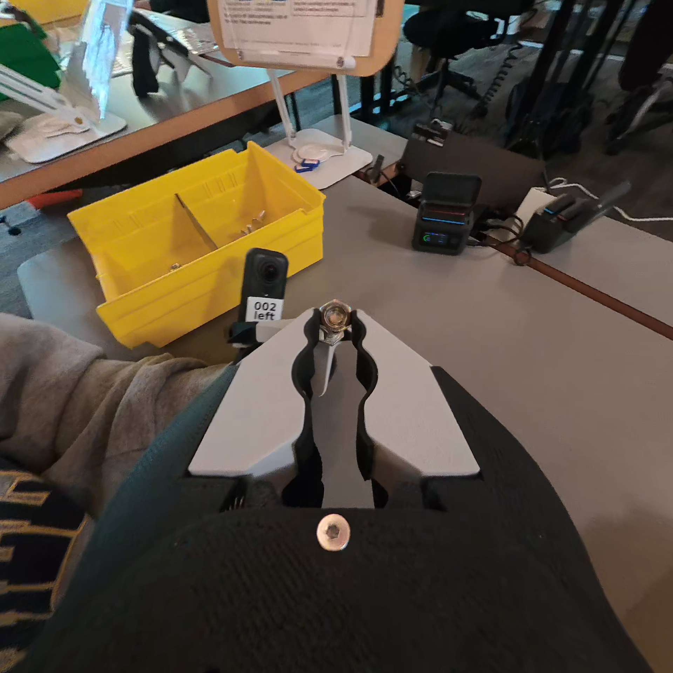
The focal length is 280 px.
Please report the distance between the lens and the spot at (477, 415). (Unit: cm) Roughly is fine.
8 cm
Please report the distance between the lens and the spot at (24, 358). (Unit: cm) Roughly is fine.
26 cm
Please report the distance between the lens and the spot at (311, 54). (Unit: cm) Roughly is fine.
44 cm
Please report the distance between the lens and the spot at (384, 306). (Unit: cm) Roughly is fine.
39 cm
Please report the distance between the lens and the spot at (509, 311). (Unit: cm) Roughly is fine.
37 cm
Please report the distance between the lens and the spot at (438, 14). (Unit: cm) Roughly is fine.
181 cm
